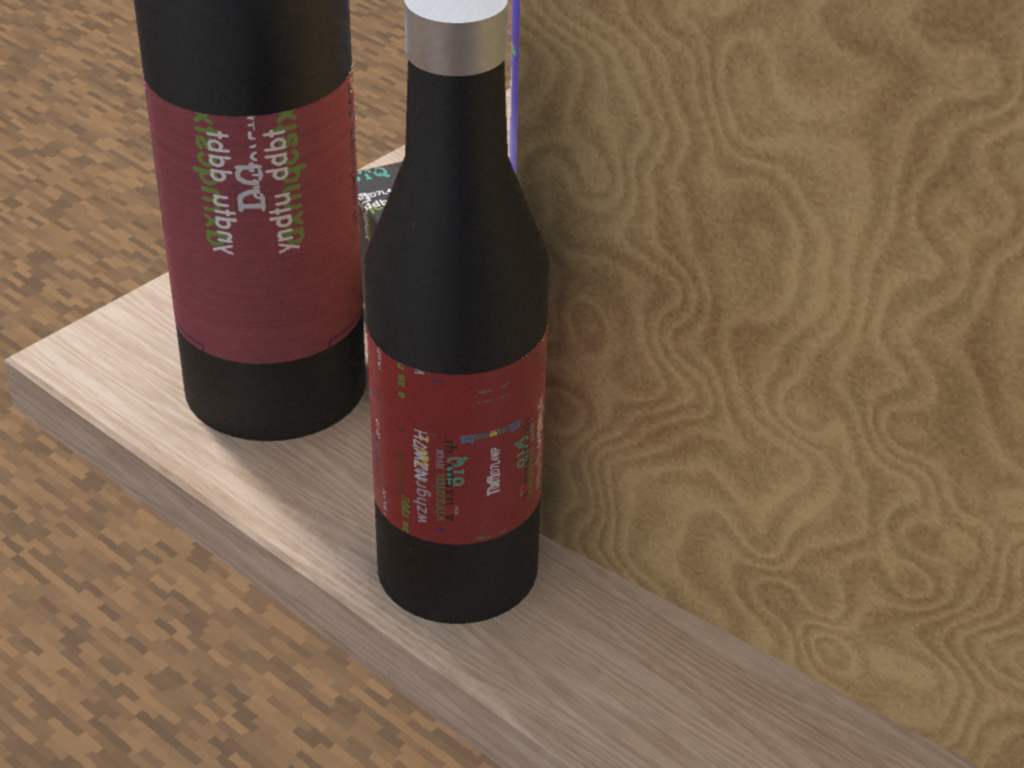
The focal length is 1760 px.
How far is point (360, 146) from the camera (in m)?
2.271
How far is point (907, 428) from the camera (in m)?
0.531
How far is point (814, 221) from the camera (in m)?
0.512
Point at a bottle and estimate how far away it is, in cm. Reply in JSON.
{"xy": [457, 334], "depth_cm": 54.9}
